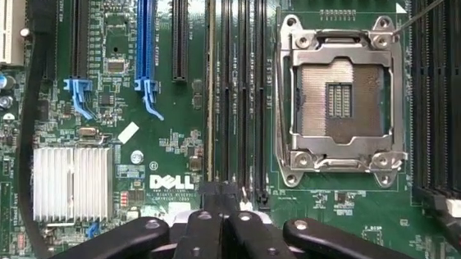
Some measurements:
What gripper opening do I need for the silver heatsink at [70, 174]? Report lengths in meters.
around 0.043 m
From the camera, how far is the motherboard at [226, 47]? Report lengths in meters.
around 0.197 m
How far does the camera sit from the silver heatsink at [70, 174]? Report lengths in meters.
around 0.191 m
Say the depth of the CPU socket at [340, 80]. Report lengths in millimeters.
around 194 mm
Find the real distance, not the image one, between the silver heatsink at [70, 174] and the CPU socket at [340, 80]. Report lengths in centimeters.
around 17.1 cm
